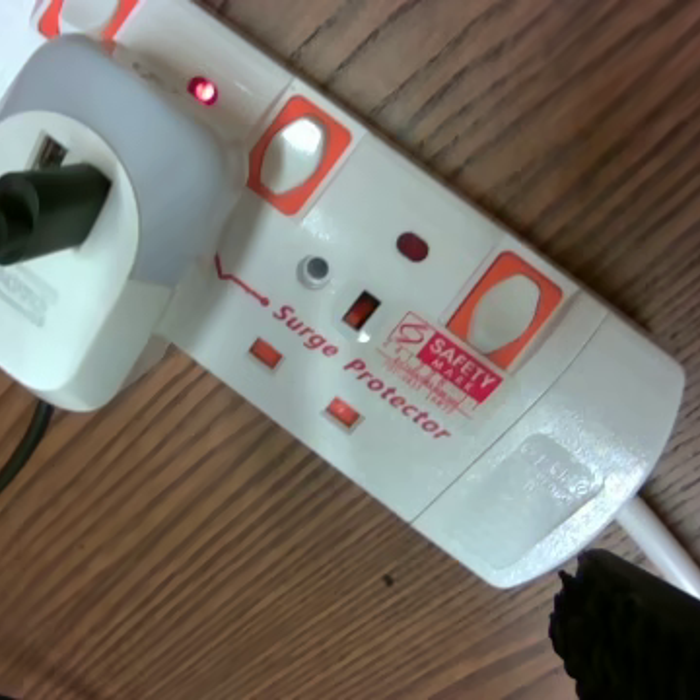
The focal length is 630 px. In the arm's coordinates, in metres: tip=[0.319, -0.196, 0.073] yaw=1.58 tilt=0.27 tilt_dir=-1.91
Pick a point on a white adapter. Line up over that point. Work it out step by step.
White adapter: pixel (59, 314)
Going straight down, the gripper lands at: (329, 422)
Offset right in the image ≈ -0.045 m
Offset up in the image ≈ 0.031 m
Image right, in the arm's axes = (cos(yaw), sin(yaw)) = (cos(1.58), sin(1.58)) = (-0.009, 1.000)
Image up, in the arm's axes = (-sin(yaw), cos(yaw)) = (-1.000, -0.009)
Move = offset right × image right + offset up × image up = -0.045 × (-0.009, 1.000) + 0.031 × (-1.000, -0.009) = (-0.031, -0.045) m
Target = tip + move = (0.319, -0.196) + (-0.031, -0.045) = (0.288, -0.241) m
Distance to move = √((-0.031)² + (-0.045)²) = 0.055 m
Already lined up (within 0.02 m)? 0.055 ≥ 0.02, so no
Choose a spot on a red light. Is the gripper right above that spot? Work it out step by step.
Red light: pixel (205, 90)
Going straight down, the gripper lands at: (329, 422)
Offset right in the image ≈ -0.029 m
Offset up in the image ≈ 0.071 m
Image right, in the arm's axes = (cos(yaw), sin(yaw)) = (cos(1.58), sin(1.58)) = (-0.009, 1.000)
Image up, in the arm's axes = (-sin(yaw), cos(yaw)) = (-1.000, -0.009)
Move = offset right × image right + offset up × image up = -0.029 × (-0.009, 1.000) + 0.071 × (-1.000, -0.009) = (-0.071, -0.030) m
Target = tip + move = (0.319, -0.196) + (-0.071, -0.030) = (0.248, -0.226) m
Distance to move = √((-0.071)² + (-0.030)²) = 0.077 m
Lined up (within 0.02 m)? 0.077 ≥ 0.02, so no
